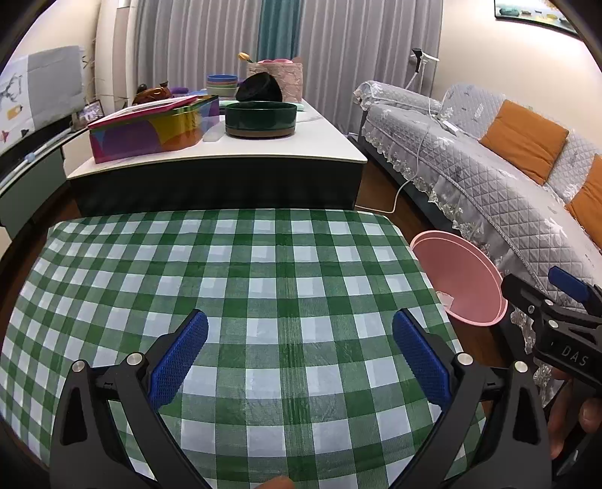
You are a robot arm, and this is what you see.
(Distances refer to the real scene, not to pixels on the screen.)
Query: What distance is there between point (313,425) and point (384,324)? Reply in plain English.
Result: My estimate is 137mm.
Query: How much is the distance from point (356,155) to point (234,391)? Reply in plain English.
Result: Estimated: 372mm.
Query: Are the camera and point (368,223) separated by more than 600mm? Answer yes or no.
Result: no
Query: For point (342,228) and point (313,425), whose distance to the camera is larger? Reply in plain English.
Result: Point (342,228) sits farther back.
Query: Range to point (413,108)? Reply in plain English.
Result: Around 1410mm.
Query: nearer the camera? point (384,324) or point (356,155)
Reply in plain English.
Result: Point (384,324) is closer.
